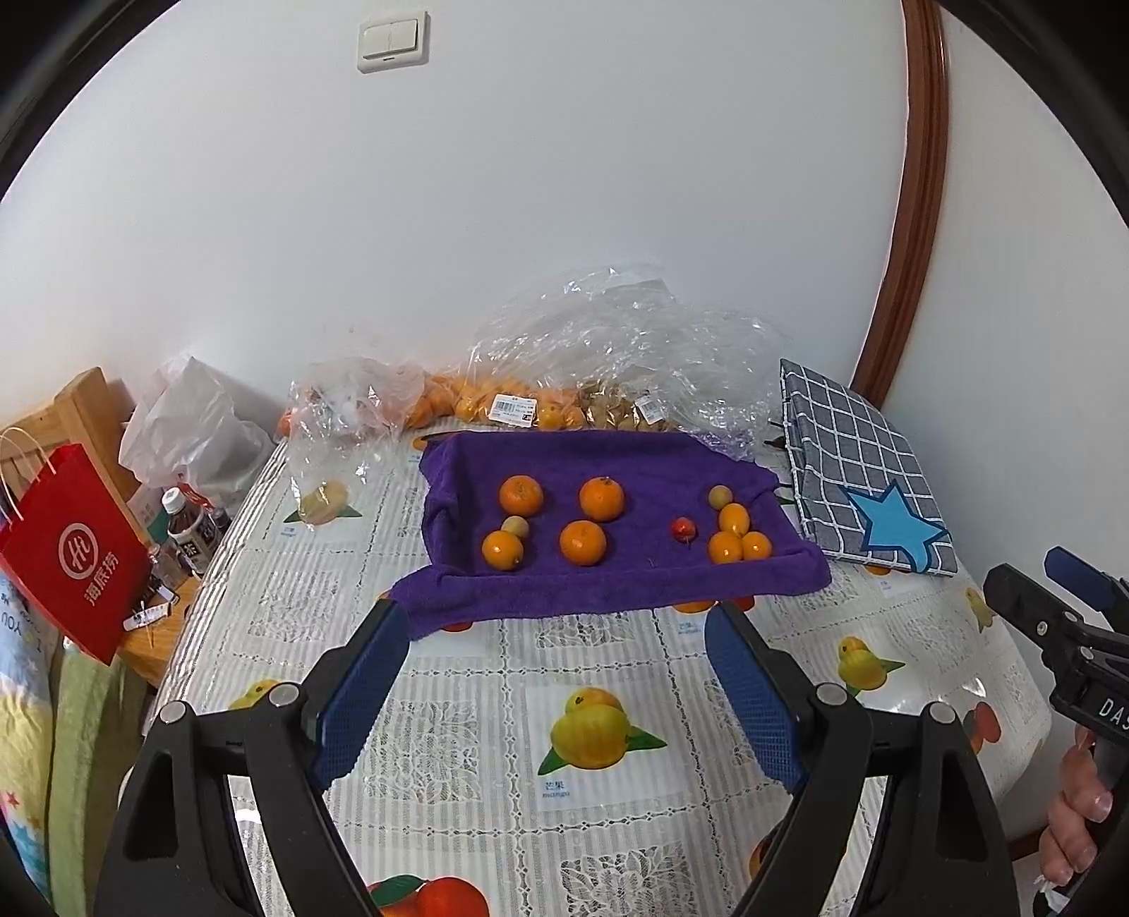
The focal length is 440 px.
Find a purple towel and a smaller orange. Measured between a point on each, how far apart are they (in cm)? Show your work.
Purple towel: pixel (668, 472), depth ≈ 48.8 cm
Smaller orange: pixel (582, 539), depth ≈ 36.2 cm
Offset in the image plane ≈ 12.3 cm
Depth offset = 48.8 - 36.2 = 12.6 cm
Distance = √(offset in the image plane² + depth offset²) = √(12.3² + 12.6²) = 17.6 cm
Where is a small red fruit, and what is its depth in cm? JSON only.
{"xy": [684, 530], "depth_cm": 39.4}
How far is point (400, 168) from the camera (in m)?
0.417
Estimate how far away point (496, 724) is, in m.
0.261
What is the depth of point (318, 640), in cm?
29.4
